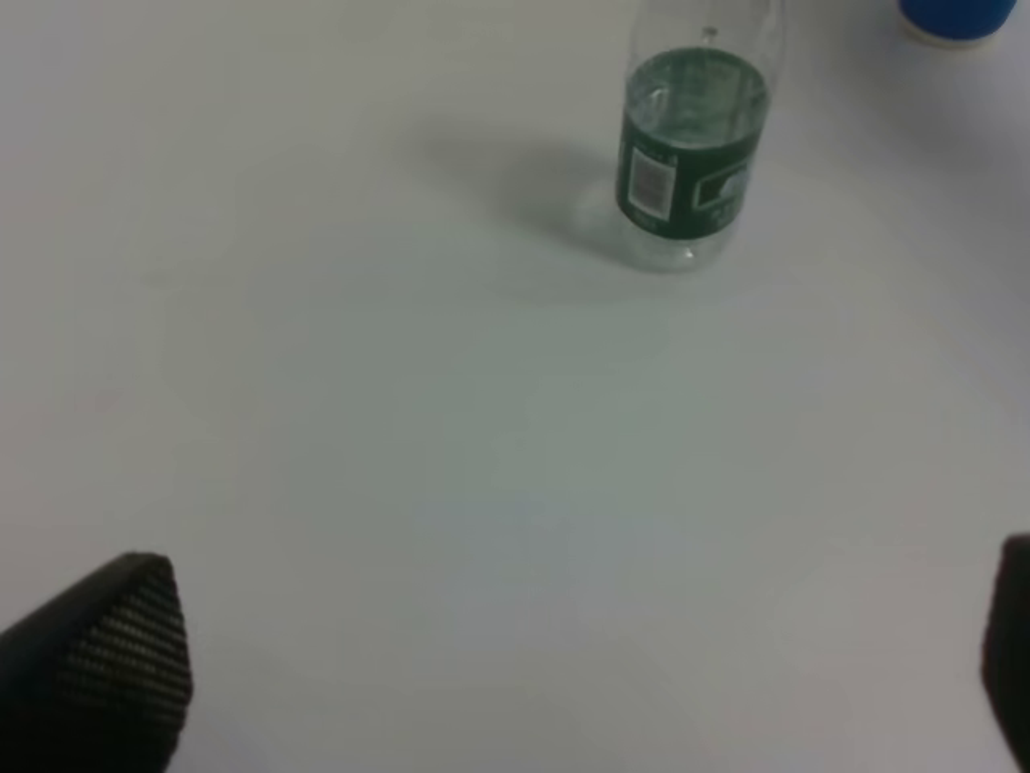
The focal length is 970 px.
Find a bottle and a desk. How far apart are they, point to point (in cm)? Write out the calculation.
Bottle: at (692, 153), depth ~ 38.2 cm
Desk: at (404, 453), depth ~ 38.2 cm
Offset in the image plane ~ 16.2 cm
Depth offset = 38.2 - 38.2 = 0.0 cm
Distance = sqrt(offset in the image plane**2 + depth offset**2) = sqrt(16.2**2 + 0.0**2) = 16.2 cm
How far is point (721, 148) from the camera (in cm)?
38.1
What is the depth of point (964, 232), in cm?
45.6
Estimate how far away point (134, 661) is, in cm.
9.6
